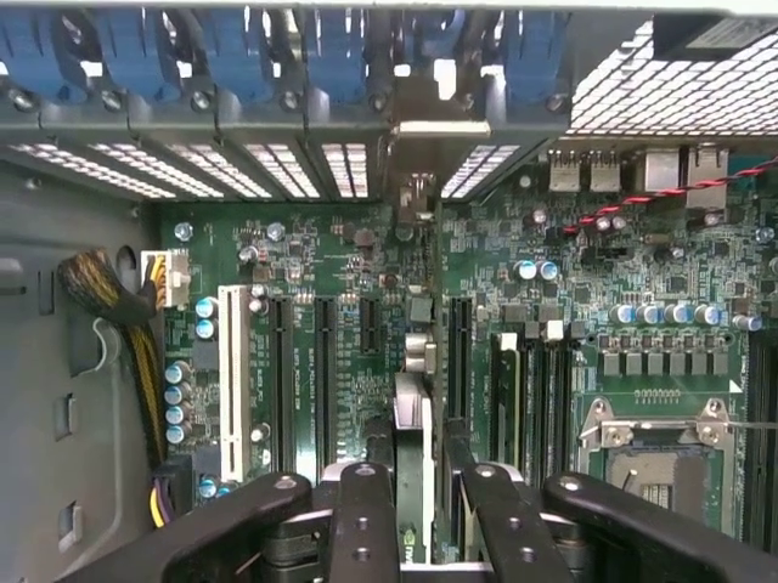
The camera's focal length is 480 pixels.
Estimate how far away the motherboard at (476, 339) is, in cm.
22.6
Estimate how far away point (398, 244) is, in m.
0.22
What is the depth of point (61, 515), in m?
0.16
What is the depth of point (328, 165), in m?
0.15
